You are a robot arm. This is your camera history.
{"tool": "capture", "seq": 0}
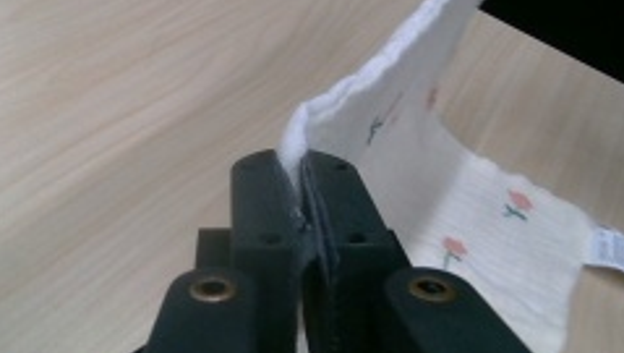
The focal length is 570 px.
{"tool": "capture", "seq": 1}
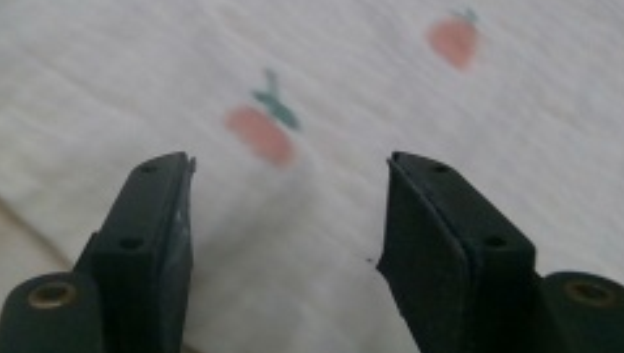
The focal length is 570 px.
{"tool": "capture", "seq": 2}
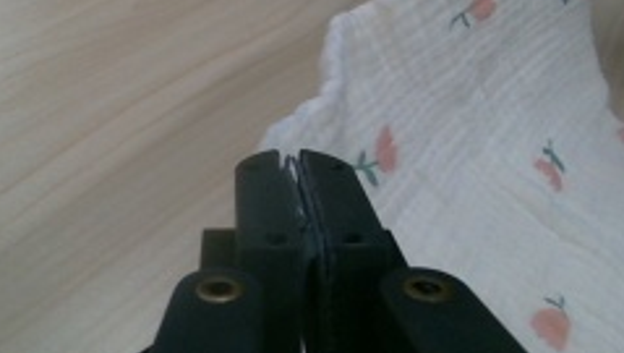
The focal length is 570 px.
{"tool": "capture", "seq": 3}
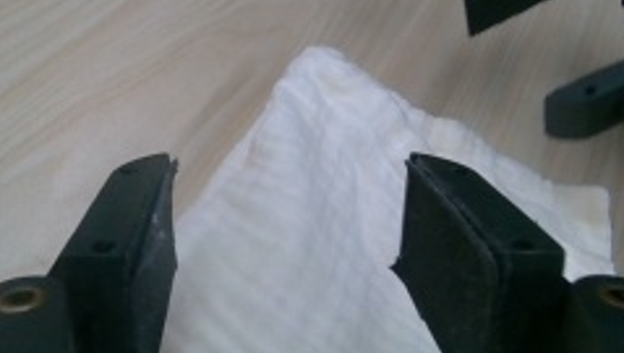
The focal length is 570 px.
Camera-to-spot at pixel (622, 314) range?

Approximately 68mm.

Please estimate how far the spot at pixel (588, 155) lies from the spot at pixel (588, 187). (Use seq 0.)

That's roughly 38mm.

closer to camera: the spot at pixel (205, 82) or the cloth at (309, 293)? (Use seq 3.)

The cloth at (309, 293), I think.

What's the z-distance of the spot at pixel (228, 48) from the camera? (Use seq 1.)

150mm or so.

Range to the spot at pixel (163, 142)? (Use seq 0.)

326mm or so.

